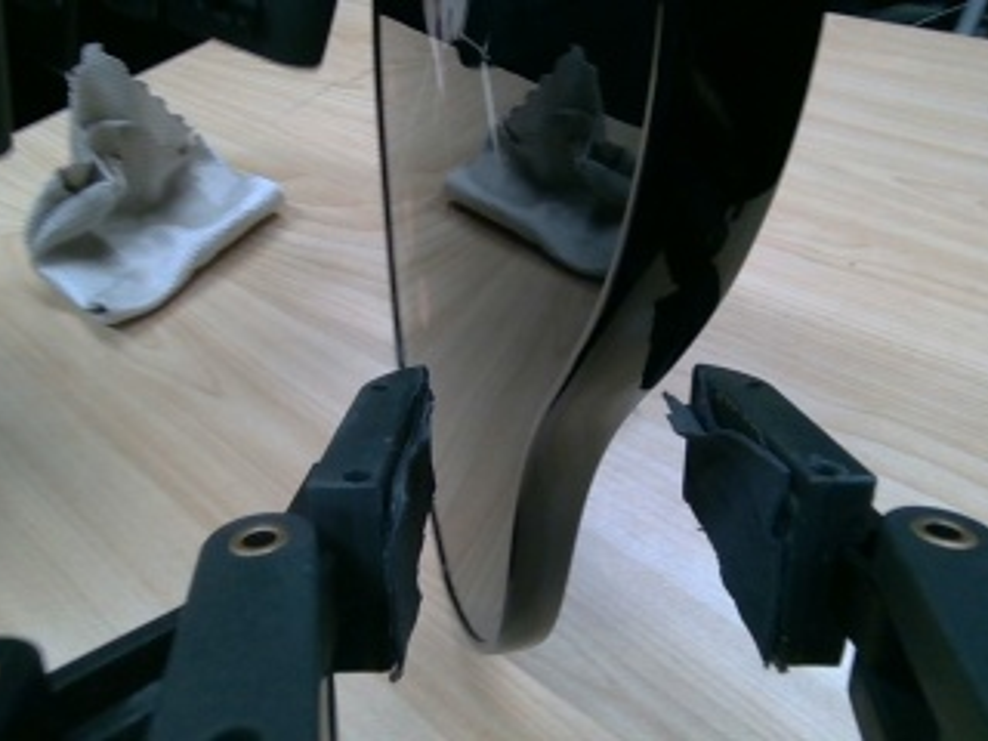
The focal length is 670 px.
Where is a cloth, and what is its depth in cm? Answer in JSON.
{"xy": [143, 208], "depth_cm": 34.4}
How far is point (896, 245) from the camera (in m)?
0.304
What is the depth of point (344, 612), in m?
0.073
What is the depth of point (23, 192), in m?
0.398
